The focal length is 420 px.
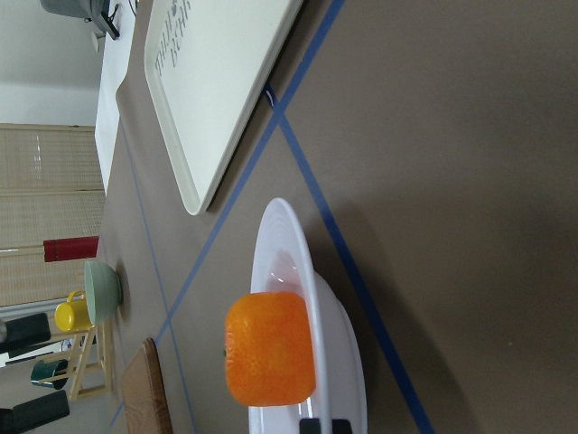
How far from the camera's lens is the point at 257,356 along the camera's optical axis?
195mm

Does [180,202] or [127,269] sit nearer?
[180,202]

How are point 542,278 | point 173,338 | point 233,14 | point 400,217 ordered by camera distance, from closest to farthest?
point 542,278 < point 400,217 < point 233,14 < point 173,338

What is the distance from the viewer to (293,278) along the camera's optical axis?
0.255 metres

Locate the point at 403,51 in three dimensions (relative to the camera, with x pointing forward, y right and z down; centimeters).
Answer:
(20.7, 5.6, -8.1)

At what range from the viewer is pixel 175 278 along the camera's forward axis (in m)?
0.553

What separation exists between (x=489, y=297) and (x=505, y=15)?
114 millimetres

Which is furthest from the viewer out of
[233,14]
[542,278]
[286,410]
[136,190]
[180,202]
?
[136,190]

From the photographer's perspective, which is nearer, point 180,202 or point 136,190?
point 180,202

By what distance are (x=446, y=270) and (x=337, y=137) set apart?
104 millimetres

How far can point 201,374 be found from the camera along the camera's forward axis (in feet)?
1.616

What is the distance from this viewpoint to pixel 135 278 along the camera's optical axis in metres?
0.757

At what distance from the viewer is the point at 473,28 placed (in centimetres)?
17.4

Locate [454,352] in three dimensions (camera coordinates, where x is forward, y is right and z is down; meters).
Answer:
(0.193, 0.076, 0.063)

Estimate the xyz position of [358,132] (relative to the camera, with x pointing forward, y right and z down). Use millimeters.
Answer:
(238, 39, -47)

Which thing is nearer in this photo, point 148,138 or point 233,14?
point 233,14

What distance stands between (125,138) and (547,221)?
2.332ft

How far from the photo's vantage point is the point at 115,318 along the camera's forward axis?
0.966 meters

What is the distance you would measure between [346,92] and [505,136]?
10.2 cm

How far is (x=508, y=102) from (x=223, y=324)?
13.47 inches

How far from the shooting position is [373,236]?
0.764ft

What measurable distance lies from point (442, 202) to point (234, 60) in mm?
235

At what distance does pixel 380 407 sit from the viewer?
23.7 centimetres
